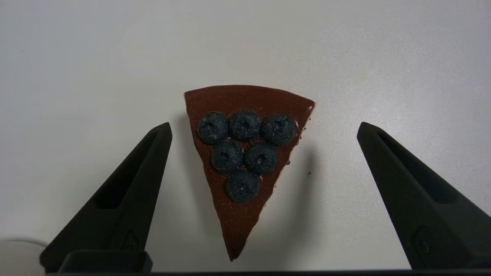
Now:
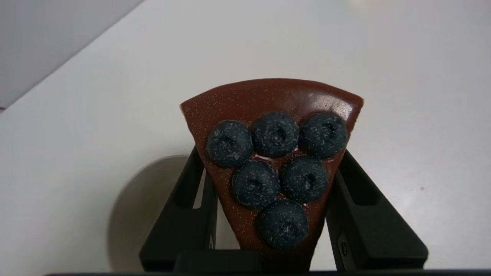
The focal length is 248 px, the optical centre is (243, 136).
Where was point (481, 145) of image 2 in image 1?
[375, 91]
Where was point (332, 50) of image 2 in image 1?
[169, 15]
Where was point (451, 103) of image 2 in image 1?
[330, 44]
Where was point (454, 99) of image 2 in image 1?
[333, 36]
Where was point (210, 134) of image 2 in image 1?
on the gripper
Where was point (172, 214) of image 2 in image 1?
on the gripper
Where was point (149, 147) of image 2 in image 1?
out of view
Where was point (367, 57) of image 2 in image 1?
[214, 11]
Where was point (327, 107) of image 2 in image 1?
moved
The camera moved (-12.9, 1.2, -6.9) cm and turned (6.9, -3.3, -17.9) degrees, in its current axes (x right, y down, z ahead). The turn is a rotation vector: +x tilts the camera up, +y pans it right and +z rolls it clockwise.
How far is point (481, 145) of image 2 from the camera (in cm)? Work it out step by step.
In image 1: (375, 91)
Lens distortion: small
Without the rotation = (375, 91) rotated by (-6.9, 3.3, 17.9) degrees = (396, 166)
Shift in x = 396 - 481 = -85 px
Pixels from centre = 396 - 243 = 153 px
Depth = (focal length * move right - pixels from centre * move ahead) / shift = (248 * (-12.9) - 153 * (-6.9)) / (-85) = (-3199.2 - (-1055.7)) / (-85) = -2143.5 / (-85) = 25.2 cm
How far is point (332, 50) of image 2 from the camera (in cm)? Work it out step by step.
In image 1: (169, 15)
Lens distortion: small
Without the rotation = (169, 15) rotated by (-6.9, 3.3, 17.9) degrees = (221, 37)
Shift in x = 221 - 332 = -111 px
Pixels from centre = 221 - 243 = -22 px
Depth = (focal length * move right - pixels from centre * move ahead) / shift = (248 * (-12.9) - (-22) * (-6.9)) / (-111) = (-3199.2 - 151.8) / (-111) = -3351 / (-111) = 30.2 cm
